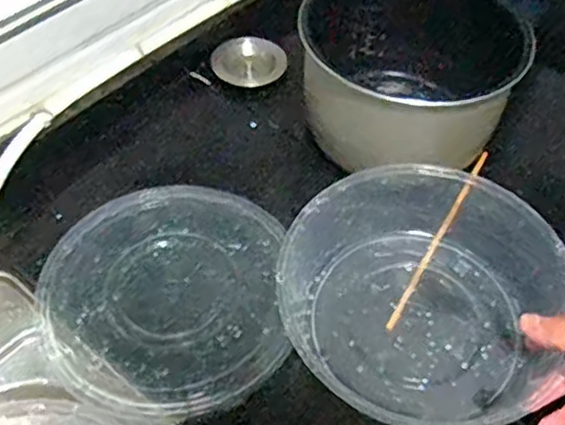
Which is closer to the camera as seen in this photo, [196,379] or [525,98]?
[196,379]

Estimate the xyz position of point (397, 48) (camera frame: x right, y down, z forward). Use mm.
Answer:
(127, -181, 758)

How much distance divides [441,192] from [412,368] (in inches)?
6.11

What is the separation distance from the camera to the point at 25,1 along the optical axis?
62.1 centimetres

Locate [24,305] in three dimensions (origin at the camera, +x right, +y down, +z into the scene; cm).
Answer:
(-23.2, 8.4, 62.3)

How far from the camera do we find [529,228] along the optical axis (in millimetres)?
574

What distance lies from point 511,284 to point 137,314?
1.060ft

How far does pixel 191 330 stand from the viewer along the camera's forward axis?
0.576 meters

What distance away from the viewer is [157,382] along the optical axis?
553mm

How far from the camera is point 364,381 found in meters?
0.552

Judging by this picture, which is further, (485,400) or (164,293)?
(164,293)

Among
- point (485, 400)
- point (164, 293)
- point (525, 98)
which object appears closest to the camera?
point (485, 400)

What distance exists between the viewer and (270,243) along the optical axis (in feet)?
2.064

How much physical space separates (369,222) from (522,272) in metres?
0.138

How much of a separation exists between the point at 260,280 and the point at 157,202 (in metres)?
0.129

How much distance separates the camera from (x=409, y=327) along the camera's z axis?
1.905 ft

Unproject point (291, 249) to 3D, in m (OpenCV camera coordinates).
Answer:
(0.008, 0.030, 0.564)

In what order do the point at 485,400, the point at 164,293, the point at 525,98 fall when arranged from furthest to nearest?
the point at 525,98 > the point at 164,293 > the point at 485,400

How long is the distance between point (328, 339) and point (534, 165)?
1.879 ft

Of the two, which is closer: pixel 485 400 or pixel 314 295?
pixel 485 400

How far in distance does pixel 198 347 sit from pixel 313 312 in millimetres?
102

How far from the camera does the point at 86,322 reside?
1.899 feet

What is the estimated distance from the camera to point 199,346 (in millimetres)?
569
